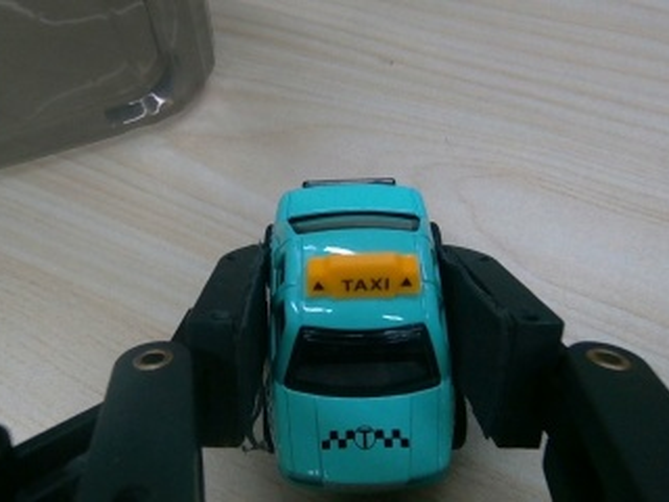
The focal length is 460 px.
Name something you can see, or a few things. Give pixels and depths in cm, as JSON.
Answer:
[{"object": "small turquoise toy taxi", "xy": [358, 335], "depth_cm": 7.2}]

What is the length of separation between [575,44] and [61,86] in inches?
7.01

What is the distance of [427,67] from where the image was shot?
15.5 cm

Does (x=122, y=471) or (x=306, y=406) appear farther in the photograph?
(x=306, y=406)

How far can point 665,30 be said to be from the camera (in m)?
0.164

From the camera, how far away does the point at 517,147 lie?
140mm

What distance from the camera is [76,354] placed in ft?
0.362

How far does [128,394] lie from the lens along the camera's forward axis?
5.6 cm

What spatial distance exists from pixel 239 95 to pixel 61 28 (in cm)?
7.9

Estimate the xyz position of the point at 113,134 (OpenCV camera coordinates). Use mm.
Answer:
(-70, -37, 141)

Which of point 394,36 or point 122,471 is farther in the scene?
point 394,36

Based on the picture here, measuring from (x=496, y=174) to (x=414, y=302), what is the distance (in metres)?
0.078

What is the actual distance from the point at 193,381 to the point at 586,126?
5.51 inches

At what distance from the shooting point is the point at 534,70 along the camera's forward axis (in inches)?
6.10

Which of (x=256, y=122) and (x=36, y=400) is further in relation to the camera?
(x=256, y=122)

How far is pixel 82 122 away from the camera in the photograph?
0.471 feet

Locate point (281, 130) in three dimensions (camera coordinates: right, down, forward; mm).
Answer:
(-17, -38, 143)

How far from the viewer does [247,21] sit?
0.545ft
